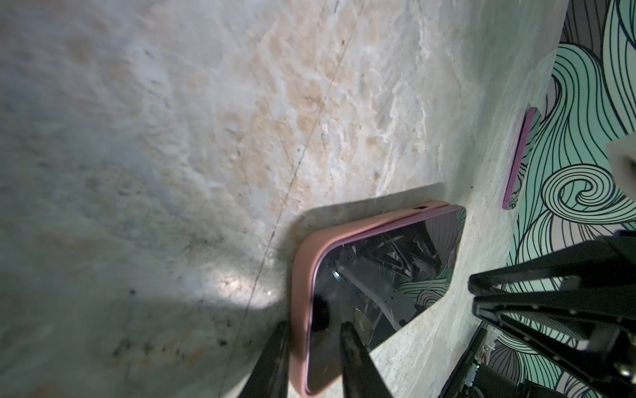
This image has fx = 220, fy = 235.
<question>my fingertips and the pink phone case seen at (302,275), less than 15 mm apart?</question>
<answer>no</answer>
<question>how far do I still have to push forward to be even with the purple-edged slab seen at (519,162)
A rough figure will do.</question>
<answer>approximately 267 mm</answer>
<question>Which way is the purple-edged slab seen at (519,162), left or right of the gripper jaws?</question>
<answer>right</answer>
